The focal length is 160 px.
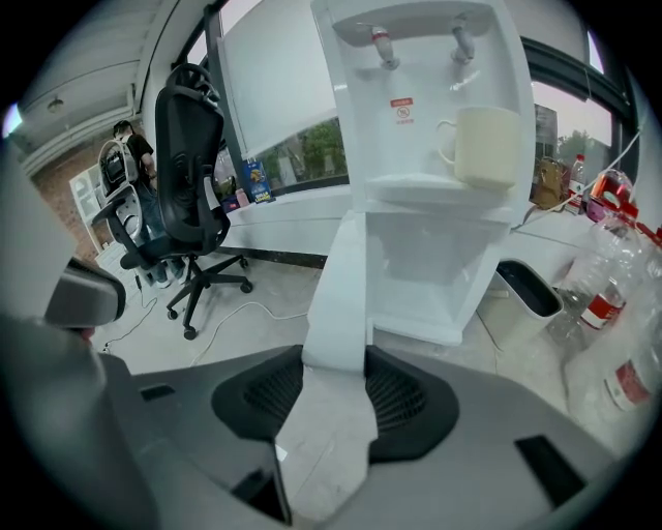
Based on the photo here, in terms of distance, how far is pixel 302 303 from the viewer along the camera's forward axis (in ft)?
2.294

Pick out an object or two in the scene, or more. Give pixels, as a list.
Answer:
- white cabinet door [338, 290]
- cream mug [486, 144]
- black office chair [190, 155]
- white water dispenser [435, 155]
- white bin [528, 290]

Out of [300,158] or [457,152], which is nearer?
[457,152]

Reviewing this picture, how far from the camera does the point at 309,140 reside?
813 mm

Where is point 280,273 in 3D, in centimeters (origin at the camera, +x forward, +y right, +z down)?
(94.6, -32.1, 3.6)

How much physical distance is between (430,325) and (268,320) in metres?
0.645

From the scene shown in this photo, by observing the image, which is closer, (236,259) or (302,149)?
(302,149)

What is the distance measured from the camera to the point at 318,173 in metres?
0.942

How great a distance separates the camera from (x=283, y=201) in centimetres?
77.3

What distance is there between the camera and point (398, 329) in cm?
45.6

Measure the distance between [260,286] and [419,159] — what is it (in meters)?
0.938

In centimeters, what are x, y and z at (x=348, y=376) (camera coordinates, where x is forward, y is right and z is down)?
(8.1, 0.9, 6.4)

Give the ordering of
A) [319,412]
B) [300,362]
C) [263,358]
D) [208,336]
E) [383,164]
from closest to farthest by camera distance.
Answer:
[263,358]
[300,362]
[383,164]
[319,412]
[208,336]

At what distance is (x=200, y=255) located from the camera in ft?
2.179

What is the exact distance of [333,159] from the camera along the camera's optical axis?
2.748ft

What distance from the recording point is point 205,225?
0.590 m

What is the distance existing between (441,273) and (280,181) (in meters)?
1.236

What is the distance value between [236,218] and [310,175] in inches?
24.79
